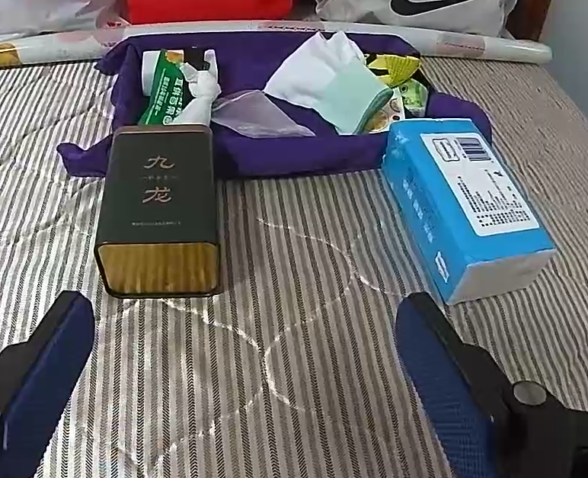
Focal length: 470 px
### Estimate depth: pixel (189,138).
34.0 centimeters or so.

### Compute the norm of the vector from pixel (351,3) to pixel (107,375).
Close to 53.1 centimeters.

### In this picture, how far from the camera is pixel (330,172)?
Around 42.2 centimeters.

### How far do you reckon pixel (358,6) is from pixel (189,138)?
Roughly 36.4 centimeters in a straight line.

